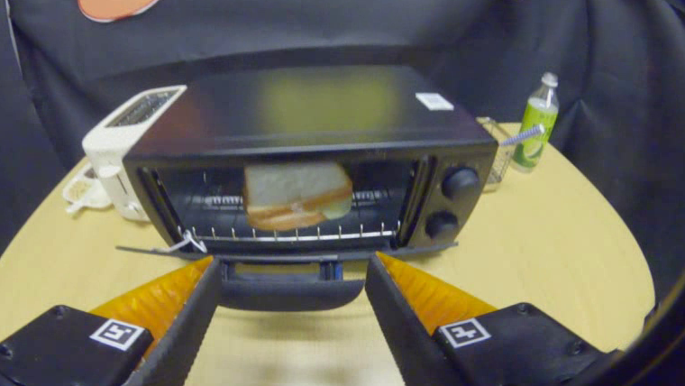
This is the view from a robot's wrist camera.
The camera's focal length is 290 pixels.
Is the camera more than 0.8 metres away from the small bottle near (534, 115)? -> No
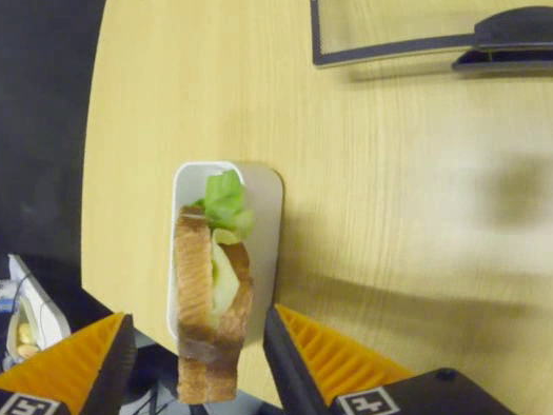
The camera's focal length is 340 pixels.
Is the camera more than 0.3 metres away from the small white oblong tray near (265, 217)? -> No
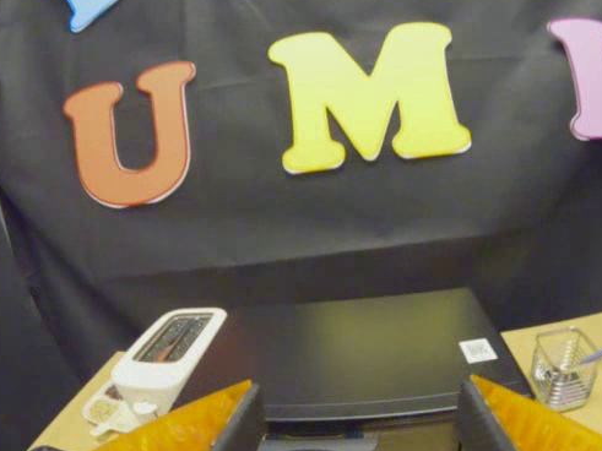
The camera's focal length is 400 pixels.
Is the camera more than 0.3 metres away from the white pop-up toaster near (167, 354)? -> Yes
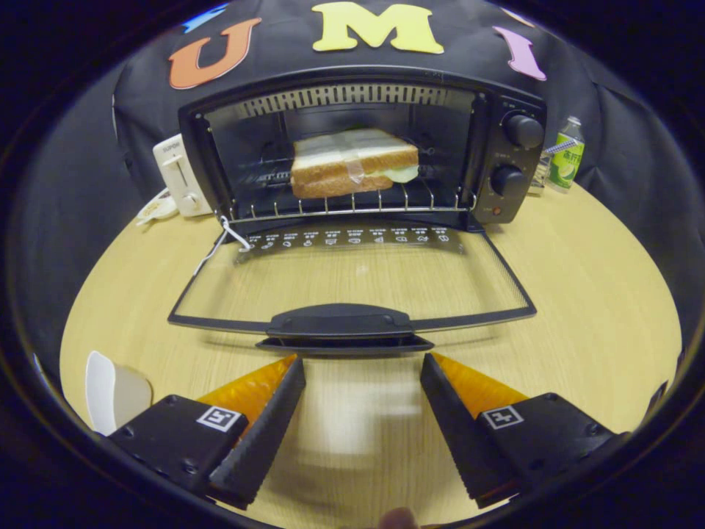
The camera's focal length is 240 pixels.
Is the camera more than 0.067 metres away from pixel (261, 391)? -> Yes
